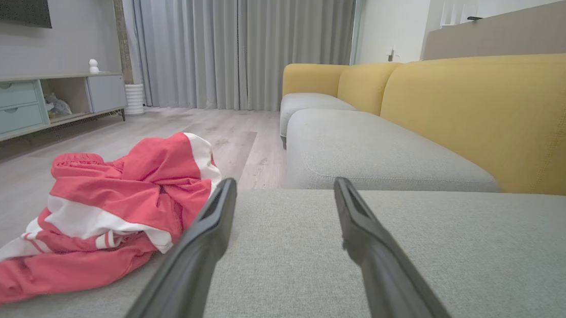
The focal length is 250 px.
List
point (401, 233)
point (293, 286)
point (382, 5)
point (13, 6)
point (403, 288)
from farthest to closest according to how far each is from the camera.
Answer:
1. point (382, 5)
2. point (13, 6)
3. point (401, 233)
4. point (293, 286)
5. point (403, 288)

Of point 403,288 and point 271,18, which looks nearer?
point 403,288

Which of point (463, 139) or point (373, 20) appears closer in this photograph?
point (463, 139)

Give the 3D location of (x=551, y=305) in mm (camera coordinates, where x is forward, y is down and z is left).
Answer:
(220, 143, -262)

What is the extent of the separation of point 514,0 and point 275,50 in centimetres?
266.5

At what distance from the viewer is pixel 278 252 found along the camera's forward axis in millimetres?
287

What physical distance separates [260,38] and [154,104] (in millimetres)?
1796

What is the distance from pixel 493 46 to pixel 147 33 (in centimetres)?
376.4

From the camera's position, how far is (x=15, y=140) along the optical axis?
189.6 centimetres

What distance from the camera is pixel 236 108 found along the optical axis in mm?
3696

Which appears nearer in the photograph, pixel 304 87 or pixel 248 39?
pixel 304 87

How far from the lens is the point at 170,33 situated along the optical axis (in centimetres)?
336.4

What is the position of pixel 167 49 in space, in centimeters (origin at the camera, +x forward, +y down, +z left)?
(342.6, -150.5, 157.8)

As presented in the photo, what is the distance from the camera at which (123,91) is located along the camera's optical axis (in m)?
2.590

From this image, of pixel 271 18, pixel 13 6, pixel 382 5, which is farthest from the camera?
pixel 271 18

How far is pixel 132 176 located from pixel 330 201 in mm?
289

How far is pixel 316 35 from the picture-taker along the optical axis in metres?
3.431

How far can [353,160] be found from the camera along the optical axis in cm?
70.0

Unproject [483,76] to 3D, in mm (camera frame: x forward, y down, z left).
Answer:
(815, -277, -670)

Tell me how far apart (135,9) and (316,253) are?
4.122 m

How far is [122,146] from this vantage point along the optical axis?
1862 mm

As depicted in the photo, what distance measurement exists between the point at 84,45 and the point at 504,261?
340.1 cm

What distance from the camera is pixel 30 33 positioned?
6.234ft
